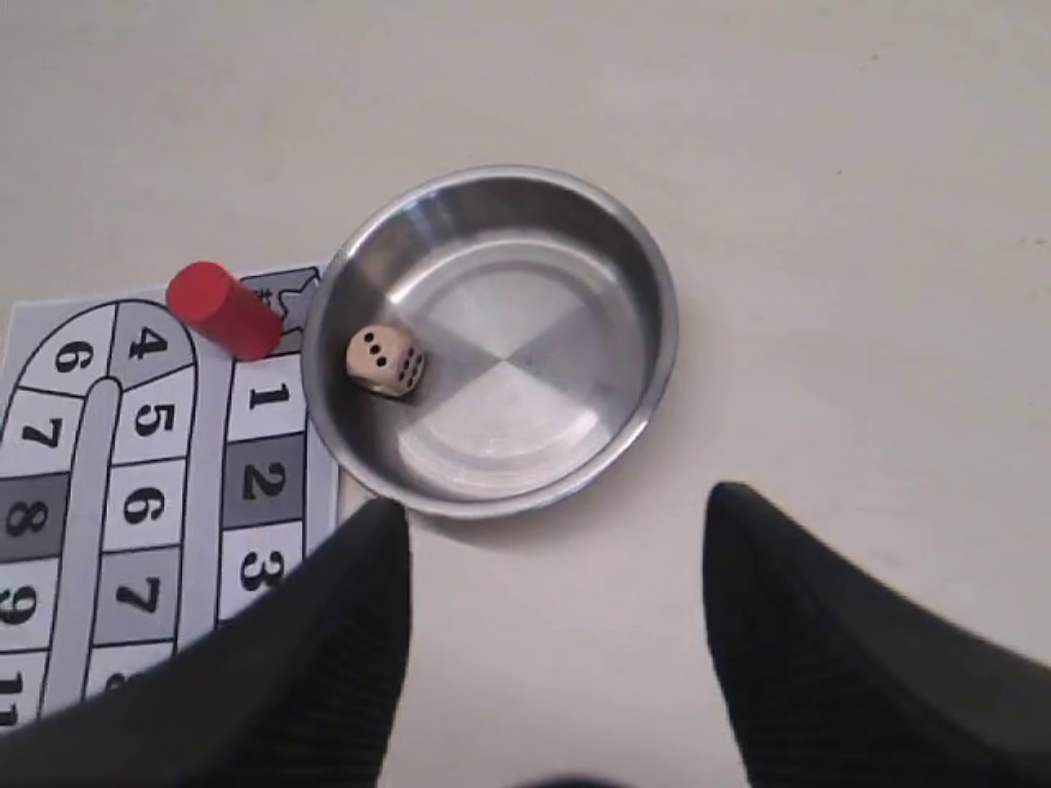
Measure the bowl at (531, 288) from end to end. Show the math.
Physical size ≈ 17.5 cm
Opposite edges: (355, 477), (625, 206)
Size in pixels = √((625 - 355)² + (477 - 206)²) = 383 px
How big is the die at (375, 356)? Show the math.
Physical size ≈ 3.8 cm
Opposite edges: (349, 348), (422, 372)
Size in pixels = √((422 - 349)² + (372 - 348)²) = 77 px
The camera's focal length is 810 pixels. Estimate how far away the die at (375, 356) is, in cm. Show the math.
Depth = focal length × physical size / size in pixels = 810 × 3.8 / 77 = 40.0 cm
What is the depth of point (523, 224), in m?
0.431
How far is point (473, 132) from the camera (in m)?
0.475
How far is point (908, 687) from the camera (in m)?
0.065
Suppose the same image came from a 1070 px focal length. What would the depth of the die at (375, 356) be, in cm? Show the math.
Depth = focal length × physical size / size in pixels = 1070 × 3.8 / 77 = 52.8 cm
